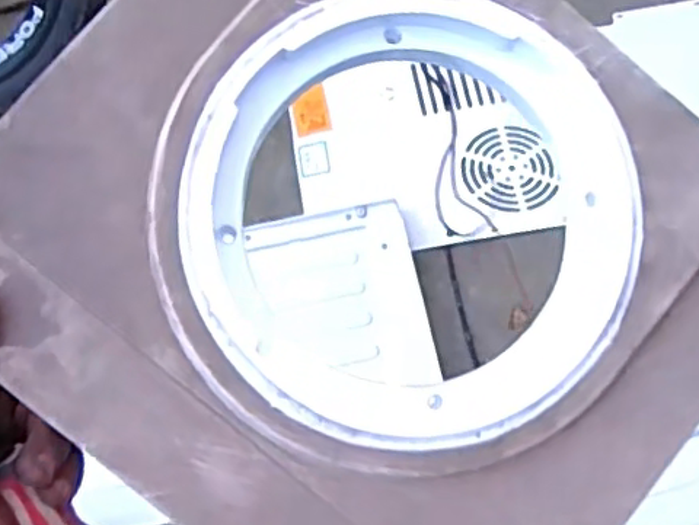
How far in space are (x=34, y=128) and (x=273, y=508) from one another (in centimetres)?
17.7

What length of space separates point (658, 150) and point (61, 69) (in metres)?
0.244

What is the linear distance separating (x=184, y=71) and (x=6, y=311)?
4.62 inches

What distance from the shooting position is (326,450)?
32.7 cm

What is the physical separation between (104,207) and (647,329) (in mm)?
224

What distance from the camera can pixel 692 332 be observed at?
34.6cm

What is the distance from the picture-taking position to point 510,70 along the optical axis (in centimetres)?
35.0

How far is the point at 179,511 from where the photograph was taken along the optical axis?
0.334 metres

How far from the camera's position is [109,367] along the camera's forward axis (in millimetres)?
332

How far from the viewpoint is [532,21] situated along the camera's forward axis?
0.340m

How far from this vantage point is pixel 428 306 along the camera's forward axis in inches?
34.67

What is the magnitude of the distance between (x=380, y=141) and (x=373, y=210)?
0.326ft

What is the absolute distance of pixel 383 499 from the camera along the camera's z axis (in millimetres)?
330

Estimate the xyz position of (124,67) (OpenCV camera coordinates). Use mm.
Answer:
(-90, -78, 340)

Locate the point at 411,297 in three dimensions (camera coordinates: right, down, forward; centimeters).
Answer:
(6.7, 3.7, 88.7)

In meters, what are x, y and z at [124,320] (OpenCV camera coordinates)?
(-0.088, 0.023, 0.333)

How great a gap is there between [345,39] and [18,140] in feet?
0.446

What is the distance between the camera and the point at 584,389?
33.6cm
